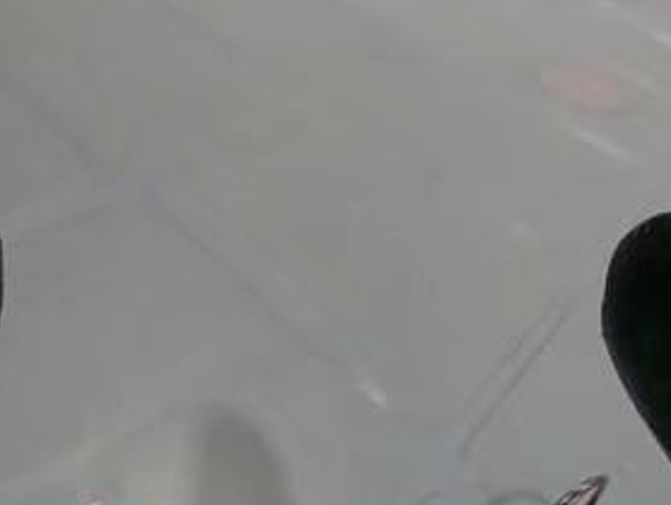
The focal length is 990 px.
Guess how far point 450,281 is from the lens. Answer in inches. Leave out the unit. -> 11.4
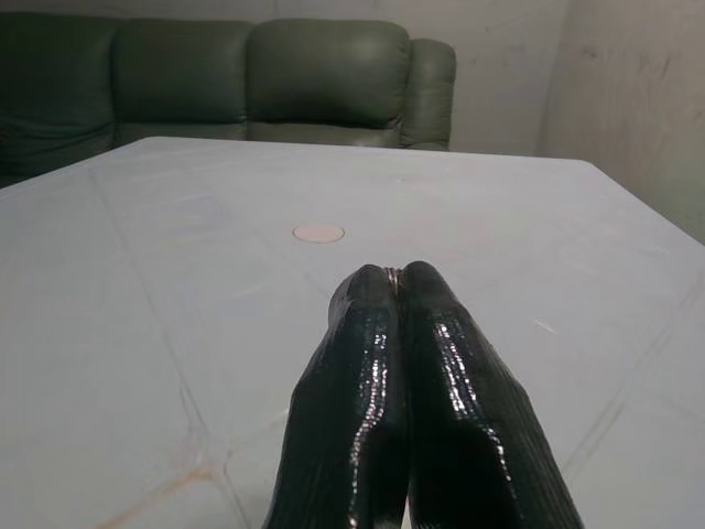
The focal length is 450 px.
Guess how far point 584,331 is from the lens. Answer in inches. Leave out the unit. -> 11.3
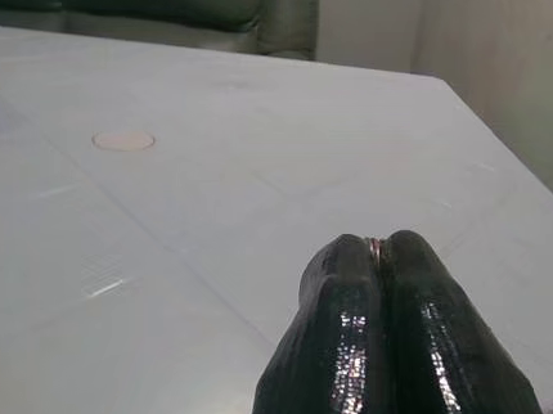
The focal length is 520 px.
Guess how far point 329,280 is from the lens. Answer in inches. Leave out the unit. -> 2.9
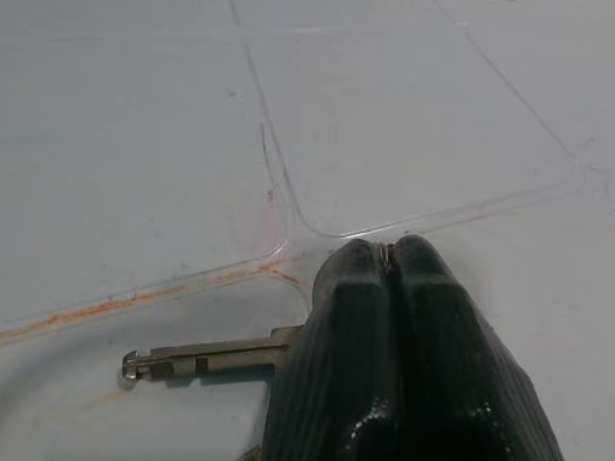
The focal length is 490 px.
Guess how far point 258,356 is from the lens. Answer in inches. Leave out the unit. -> 3.9
